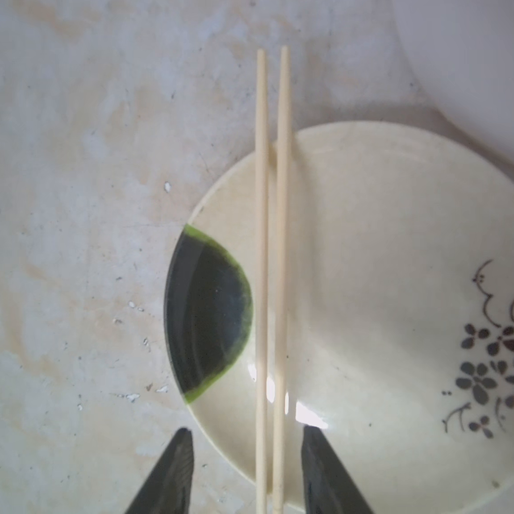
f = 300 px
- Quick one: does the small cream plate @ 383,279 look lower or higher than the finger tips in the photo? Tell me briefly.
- The small cream plate @ 383,279 is higher in the photo.
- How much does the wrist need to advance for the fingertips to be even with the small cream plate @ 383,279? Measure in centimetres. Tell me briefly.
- Roughly 4.3 centimetres.
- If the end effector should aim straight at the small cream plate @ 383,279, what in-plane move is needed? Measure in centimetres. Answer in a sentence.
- I'd say 5.3 centimetres to the right and 2.8 centimetres up.
